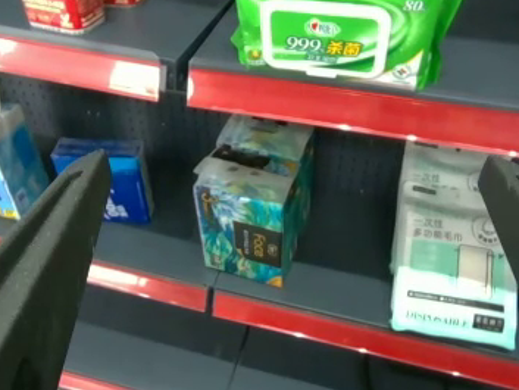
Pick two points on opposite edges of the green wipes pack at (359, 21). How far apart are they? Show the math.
Physical size ≈ 18.6 cm
Edge pixels: (238, 16), (448, 25)
Size in the image = √((448 − 238)² + (25 − 16)²) = 210 px
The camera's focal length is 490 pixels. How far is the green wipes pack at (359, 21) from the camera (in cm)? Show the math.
Depth = focal length × physical size / size in the image = 490 × 18.6 / 210 = 43.4 cm
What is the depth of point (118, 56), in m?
0.500
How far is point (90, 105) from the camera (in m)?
0.937
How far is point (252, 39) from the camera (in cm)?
46.2
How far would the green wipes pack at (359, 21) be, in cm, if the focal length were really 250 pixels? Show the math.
Depth = focal length × physical size / size in the image = 250 × 18.6 / 210 = 22.1 cm
